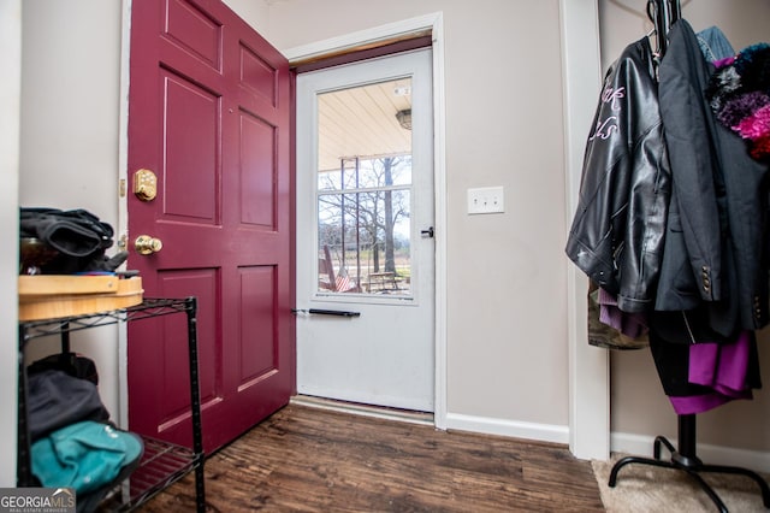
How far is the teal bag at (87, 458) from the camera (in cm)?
62.2
